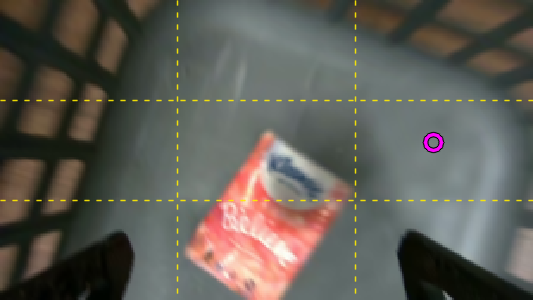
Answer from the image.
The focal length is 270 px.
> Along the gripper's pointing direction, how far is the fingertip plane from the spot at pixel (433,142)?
approx. 10.7 centimeters
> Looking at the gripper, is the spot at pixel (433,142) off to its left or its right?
right
